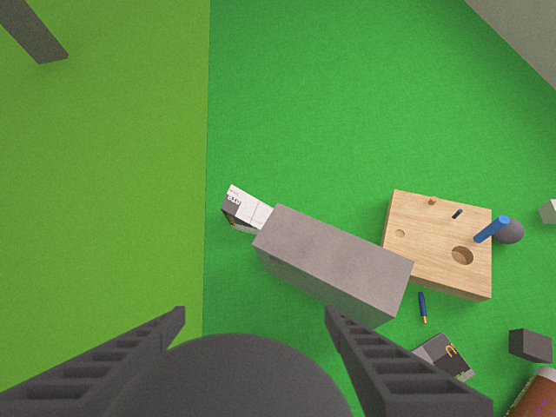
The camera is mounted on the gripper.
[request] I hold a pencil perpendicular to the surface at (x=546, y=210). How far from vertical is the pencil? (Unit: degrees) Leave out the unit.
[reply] 90
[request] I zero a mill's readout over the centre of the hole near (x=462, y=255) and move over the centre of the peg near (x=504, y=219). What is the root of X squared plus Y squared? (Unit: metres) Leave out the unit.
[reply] 0.04
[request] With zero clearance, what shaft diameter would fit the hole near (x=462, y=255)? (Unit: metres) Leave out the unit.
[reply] 0.03
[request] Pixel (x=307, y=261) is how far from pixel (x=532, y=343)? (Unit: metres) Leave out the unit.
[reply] 0.31
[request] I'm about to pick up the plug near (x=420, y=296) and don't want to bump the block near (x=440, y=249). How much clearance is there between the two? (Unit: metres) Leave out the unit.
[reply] 0.01
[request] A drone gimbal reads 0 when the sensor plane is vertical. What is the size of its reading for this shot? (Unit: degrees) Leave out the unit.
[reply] 60
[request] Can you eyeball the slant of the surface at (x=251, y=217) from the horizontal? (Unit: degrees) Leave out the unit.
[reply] 38
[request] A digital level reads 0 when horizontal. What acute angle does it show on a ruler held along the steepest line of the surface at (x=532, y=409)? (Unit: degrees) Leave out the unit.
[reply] 47
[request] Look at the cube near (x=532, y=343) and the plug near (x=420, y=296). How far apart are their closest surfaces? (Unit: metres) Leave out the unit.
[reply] 0.10
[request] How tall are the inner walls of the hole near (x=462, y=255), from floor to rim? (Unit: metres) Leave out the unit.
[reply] 0.02
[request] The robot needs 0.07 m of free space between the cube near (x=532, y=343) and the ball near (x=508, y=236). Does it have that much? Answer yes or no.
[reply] yes
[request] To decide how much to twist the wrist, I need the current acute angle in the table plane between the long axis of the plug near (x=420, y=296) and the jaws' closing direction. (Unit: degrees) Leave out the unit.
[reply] 83
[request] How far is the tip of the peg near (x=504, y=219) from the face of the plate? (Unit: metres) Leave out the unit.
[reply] 0.07
